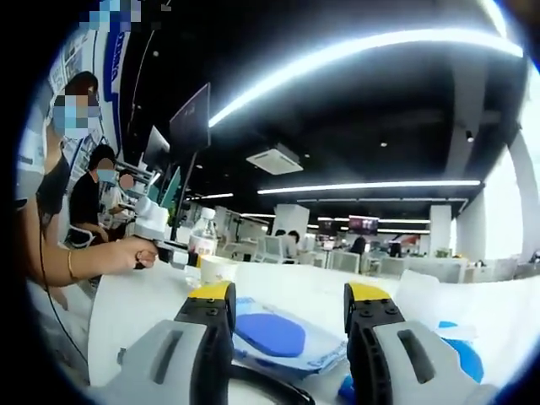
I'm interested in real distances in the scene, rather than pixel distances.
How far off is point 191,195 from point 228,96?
146.53 inches

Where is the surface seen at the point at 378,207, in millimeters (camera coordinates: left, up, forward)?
(-2765, -74, 4913)

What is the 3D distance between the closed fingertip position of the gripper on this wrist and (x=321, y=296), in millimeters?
413

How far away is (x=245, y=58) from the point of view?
164.8 cm

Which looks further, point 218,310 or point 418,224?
point 418,224

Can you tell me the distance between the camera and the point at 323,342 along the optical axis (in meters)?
0.202

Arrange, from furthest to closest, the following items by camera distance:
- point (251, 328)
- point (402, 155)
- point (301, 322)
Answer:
point (402, 155)
point (301, 322)
point (251, 328)

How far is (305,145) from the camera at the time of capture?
3.360 m

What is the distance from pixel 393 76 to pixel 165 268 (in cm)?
262.7

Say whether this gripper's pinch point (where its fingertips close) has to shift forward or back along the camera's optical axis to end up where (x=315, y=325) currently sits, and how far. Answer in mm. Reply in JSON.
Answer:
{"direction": "forward", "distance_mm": 102}

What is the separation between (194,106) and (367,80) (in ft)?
6.691

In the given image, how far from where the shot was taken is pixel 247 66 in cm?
177.4

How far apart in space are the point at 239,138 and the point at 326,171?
2127 millimetres

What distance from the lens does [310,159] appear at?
3784 mm

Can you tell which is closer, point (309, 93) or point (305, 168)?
point (309, 93)

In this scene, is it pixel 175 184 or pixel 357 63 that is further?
pixel 357 63

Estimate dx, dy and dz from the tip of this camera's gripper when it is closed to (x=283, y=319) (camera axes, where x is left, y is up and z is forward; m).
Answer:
(0.017, -0.123, 0.111)

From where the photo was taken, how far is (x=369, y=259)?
233.6 cm

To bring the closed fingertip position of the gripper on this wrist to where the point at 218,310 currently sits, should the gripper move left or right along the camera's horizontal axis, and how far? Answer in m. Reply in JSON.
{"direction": "left", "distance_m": 0.044}

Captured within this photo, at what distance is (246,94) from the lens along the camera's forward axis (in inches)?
82.45

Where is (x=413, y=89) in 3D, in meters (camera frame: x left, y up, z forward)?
(-1.637, 1.504, 1.488)

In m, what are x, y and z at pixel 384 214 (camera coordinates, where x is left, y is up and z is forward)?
(-2.955, -0.279, 4.859)

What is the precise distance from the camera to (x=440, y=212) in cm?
362.3

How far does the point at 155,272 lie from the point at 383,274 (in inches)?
105.57

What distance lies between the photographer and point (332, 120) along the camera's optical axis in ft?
8.414

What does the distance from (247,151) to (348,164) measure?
2283 mm

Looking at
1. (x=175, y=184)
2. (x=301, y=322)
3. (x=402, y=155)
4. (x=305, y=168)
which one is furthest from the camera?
(x=305, y=168)
